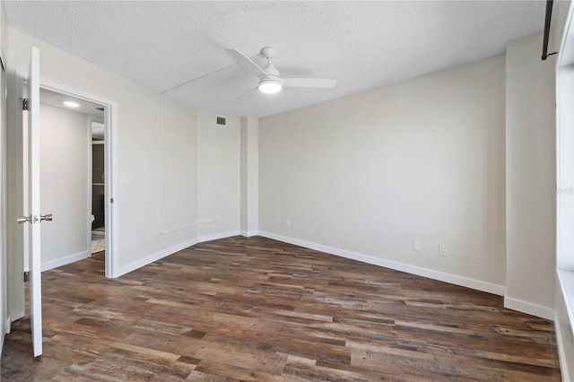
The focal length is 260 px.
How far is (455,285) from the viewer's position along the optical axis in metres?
2.79

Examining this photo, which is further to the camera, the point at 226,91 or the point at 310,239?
the point at 310,239

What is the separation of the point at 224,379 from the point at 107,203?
2.49 m

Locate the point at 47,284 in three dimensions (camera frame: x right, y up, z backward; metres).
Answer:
(-2.61, -1.02, -2.83)

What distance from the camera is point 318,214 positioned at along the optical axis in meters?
4.22

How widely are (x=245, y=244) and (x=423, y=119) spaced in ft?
10.9

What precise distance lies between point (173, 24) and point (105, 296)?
2560 millimetres

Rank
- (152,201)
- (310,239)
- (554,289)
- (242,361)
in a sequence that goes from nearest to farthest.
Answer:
(242,361), (554,289), (152,201), (310,239)

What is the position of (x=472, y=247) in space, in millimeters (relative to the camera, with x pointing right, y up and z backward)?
(1920, -590, -2697)

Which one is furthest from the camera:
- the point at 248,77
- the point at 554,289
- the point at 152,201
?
the point at 152,201

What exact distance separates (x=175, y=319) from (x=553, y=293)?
10.0ft

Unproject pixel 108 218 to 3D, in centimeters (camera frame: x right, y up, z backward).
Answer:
(-209, -32, -304)

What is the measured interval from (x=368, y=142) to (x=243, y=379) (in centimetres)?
302

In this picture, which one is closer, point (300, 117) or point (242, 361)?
point (242, 361)

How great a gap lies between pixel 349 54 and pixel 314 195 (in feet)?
7.38

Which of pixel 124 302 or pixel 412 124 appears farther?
pixel 412 124

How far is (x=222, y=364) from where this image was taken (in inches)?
63.9

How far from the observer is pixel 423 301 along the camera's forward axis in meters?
2.44

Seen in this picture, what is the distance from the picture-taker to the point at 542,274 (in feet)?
7.01

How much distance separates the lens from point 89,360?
1657 mm

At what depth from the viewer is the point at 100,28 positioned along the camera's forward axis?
209 cm

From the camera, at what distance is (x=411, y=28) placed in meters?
2.08

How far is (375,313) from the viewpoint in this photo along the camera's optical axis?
2227mm
